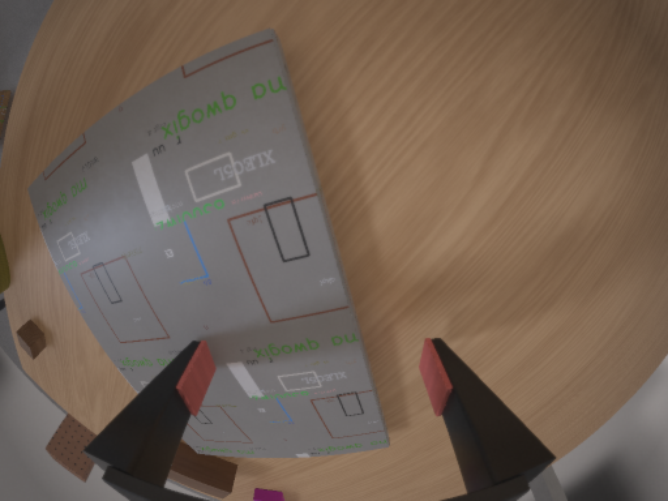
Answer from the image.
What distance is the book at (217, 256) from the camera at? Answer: approx. 91 mm
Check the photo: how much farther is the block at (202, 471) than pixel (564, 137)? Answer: approx. 77 mm
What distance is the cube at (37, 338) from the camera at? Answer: approx. 124 mm
